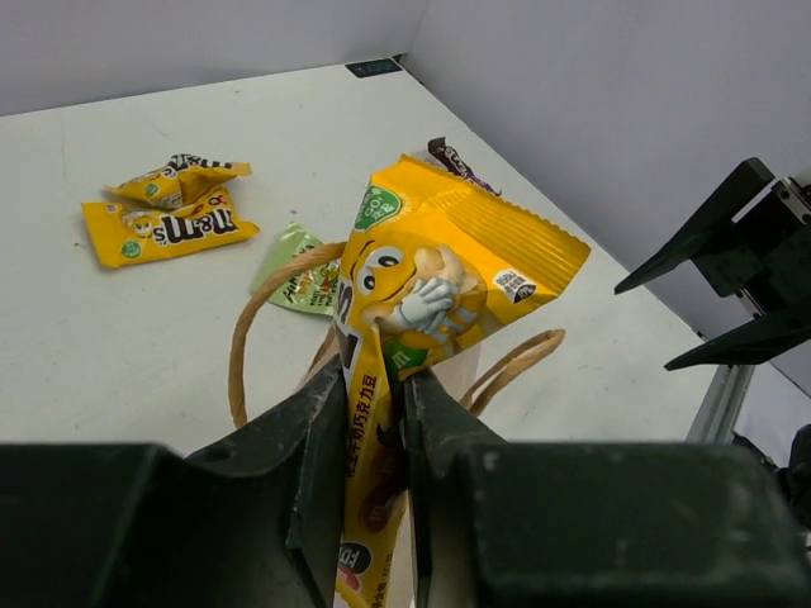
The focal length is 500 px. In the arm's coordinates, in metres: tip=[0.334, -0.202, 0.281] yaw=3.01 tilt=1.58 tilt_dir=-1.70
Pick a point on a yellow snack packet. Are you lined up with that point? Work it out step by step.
Yellow snack packet: pixel (431, 285)
Where the gripper would land if it went straight down: (378, 364)
Error right in the picture ≈ -0.001 m
Error up in the picture ≈ -0.002 m
Picture right, in the arm's axes = (cos(yaw), sin(yaw)) = (cos(3.01), sin(3.01)) = (-0.991, 0.131)
Picture up, in the arm's axes = (-sin(yaw), cos(yaw)) = (-0.131, -0.991)
Move = error right × picture right + error up × picture up = -0.001 × (-0.991, 0.131) + (-0.002) × (-0.131, -0.991) = (0.001, 0.002) m
New position = tip + move = (0.334, -0.202) + (0.001, 0.002) = (0.335, -0.200) m
Distance to move = √(0.001² + 0.002²) = 0.002 m
Lined up (within 0.02 m)? 0.002 < 0.02, so yes
